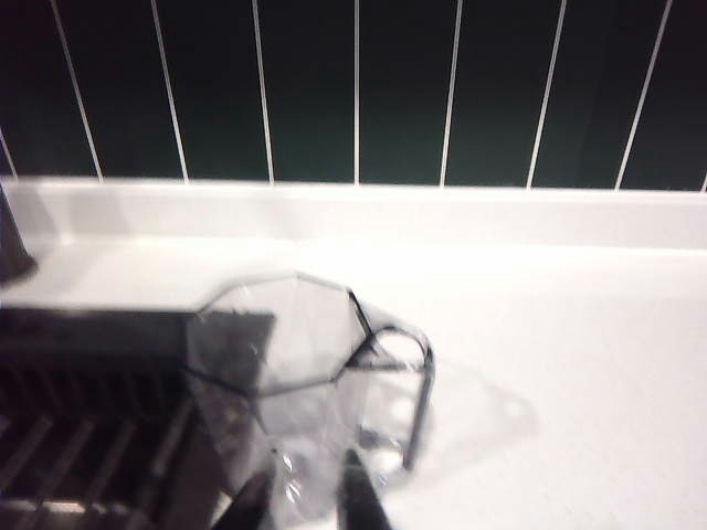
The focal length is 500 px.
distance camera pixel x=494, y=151 The camera is 431 mm from pixel x=494, y=151.
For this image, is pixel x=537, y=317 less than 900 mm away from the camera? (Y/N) Y
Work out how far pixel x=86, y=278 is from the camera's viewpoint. Close to 416 mm.
